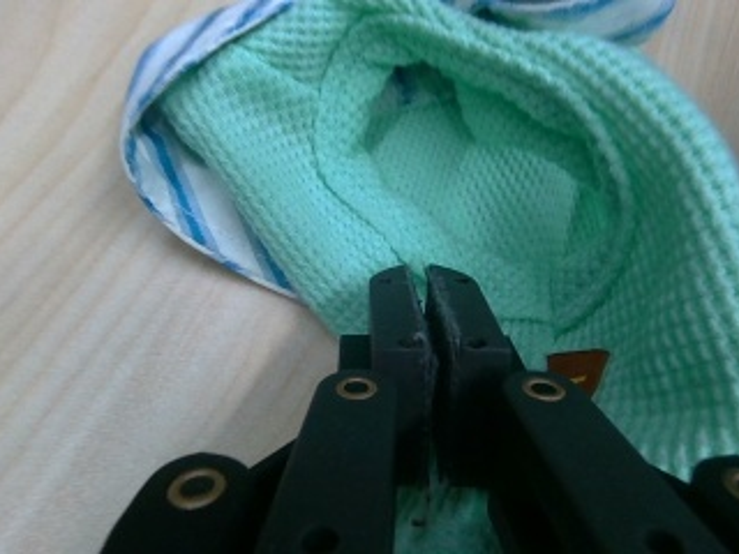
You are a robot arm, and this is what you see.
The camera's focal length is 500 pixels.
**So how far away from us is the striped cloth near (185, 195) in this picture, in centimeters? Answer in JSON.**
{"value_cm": 10.5}

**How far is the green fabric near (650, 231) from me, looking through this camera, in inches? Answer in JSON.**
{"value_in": 3.5}

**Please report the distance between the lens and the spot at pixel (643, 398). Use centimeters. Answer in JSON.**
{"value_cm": 9.0}

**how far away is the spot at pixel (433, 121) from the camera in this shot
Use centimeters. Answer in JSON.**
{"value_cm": 11.7}

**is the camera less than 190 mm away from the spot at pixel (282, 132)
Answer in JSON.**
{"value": true}

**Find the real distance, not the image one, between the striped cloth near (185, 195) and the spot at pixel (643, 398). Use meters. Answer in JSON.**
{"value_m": 0.098}

